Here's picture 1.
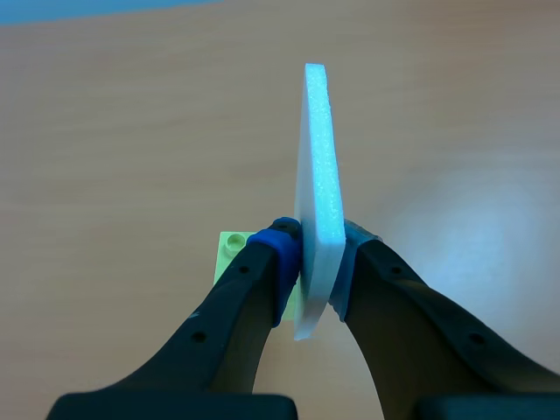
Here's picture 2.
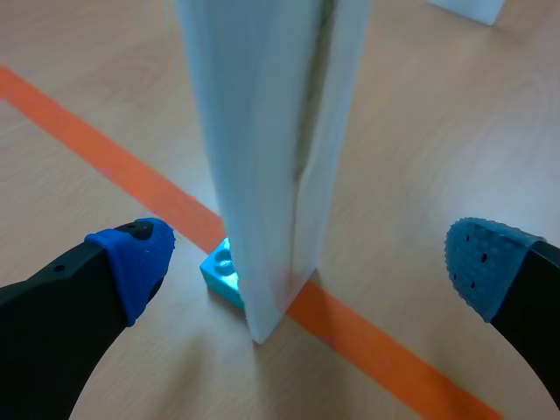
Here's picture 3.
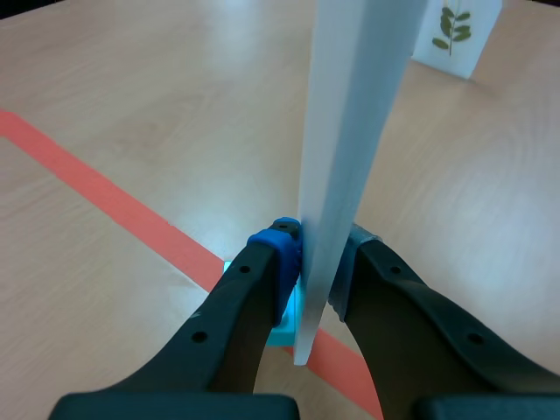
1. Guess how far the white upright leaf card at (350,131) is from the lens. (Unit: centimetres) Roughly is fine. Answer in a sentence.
The scene depth at the white upright leaf card at (350,131) is 7 cm.
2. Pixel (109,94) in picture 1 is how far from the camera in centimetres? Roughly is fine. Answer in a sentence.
The image puts pixel (109,94) in picture 1 at a depth of 32 cm.
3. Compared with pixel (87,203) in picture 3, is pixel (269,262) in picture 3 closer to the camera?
yep
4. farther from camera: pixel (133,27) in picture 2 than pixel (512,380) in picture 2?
yep
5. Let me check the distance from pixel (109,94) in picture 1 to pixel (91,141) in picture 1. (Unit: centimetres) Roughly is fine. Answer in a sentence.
Pixel (91,141) in picture 1 lies at a distance from pixel (109,94) in picture 1 of about 6 cm.
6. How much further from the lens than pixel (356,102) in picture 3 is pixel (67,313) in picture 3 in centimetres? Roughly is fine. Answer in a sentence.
The camera's distance to pixel (67,313) in picture 3 is greater than its distance to pixel (356,102) in picture 3 by 12 cm.
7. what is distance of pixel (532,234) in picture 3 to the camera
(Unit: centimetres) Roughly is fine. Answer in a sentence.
Pixel (532,234) in picture 3 has a depth from the camera of 22 cm.
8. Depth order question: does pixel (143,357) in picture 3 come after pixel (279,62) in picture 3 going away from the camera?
nope
